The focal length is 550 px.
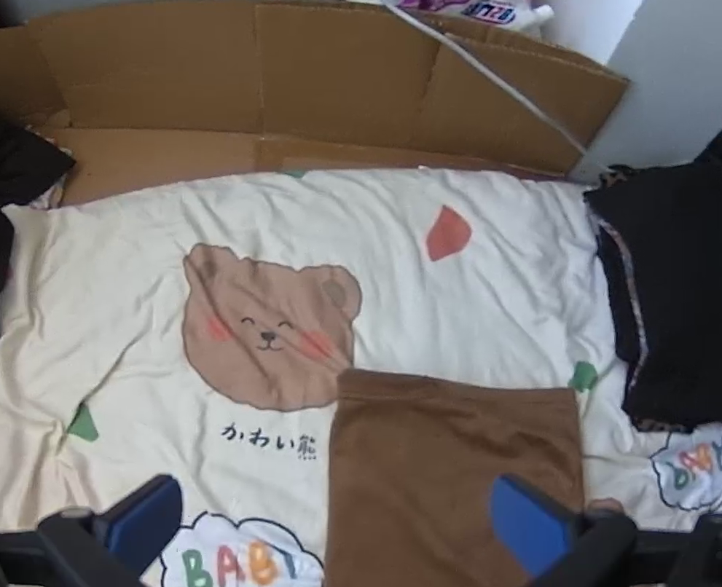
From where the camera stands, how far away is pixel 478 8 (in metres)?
0.567

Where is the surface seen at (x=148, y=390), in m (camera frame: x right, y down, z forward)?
(-0.226, 0.100, 0.537)

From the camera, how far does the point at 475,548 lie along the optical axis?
19.22 inches

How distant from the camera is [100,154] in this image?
680 millimetres

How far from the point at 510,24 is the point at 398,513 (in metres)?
0.559

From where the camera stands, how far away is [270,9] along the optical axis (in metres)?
0.540

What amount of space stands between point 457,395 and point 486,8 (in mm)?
449

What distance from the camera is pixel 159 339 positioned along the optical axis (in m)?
0.562

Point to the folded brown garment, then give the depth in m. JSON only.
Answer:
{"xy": [453, 490], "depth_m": 0.511}

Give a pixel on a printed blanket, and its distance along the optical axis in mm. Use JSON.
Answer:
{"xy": [136, 307], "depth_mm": 573}

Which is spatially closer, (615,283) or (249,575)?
(249,575)

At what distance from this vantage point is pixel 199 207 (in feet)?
2.073

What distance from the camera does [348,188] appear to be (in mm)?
662

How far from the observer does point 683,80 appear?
1.817 feet

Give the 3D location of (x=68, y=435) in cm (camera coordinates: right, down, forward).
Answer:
(-31.3, 14.5, 50.3)

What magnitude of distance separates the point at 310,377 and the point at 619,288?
1.203 feet

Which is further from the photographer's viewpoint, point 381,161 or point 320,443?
point 381,161

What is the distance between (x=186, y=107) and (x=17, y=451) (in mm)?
484

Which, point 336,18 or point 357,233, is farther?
point 357,233
